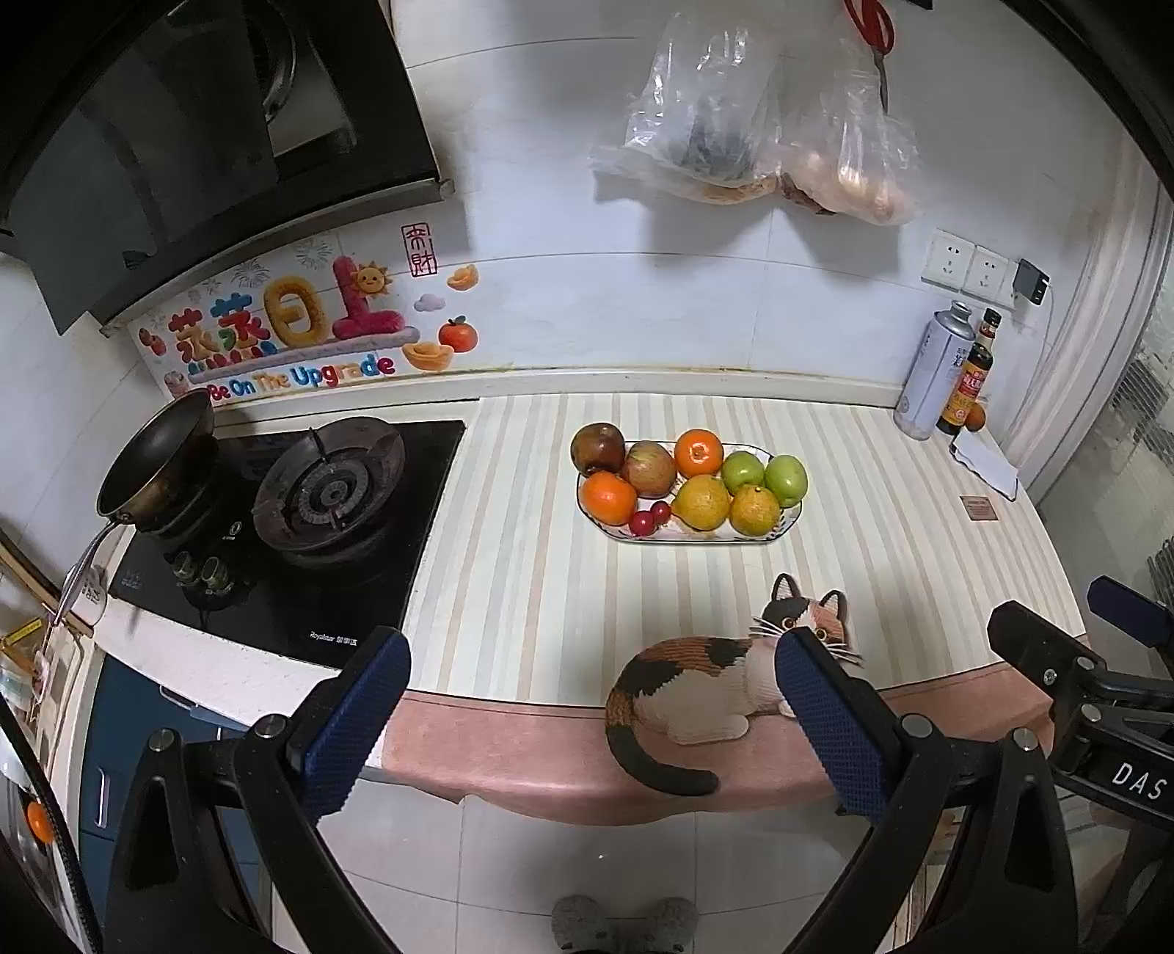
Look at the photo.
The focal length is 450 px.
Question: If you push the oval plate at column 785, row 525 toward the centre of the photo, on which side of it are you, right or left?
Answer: right

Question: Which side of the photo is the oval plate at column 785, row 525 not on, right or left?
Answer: left

